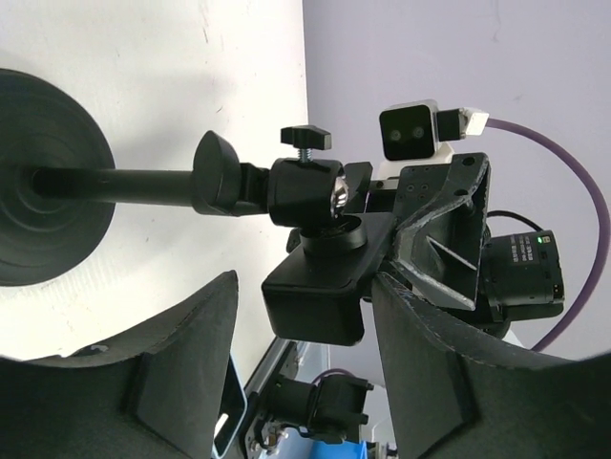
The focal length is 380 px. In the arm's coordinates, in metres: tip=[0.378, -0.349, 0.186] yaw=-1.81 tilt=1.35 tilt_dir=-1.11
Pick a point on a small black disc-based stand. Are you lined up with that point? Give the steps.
Small black disc-based stand: at (48, 234)
Going straight down, the gripper lands at: (16, 251)
Gap right in the image ≈ 0.018 m
Gap up in the image ≈ 0.005 m
Image right, in the arm's axes = (cos(yaw), sin(yaw)) = (cos(-1.81), sin(-1.81)) = (-0.237, -0.972)
Image up, in the arm's axes = (-sin(yaw), cos(yaw)) = (0.972, -0.237)
Move = gap right × image right + gap up × image up = 0.018 × (-0.237, -0.972) + 0.005 × (0.972, -0.237) = (0.001, -0.019) m
Goal = tip + move = (0.378, -0.349) + (0.001, -0.019) = (0.379, -0.368) m
Length of the move = √(0.001² + (-0.019)²) = 0.019 m
Lined up (within 0.02 m)? 0.019 < 0.02, so yes
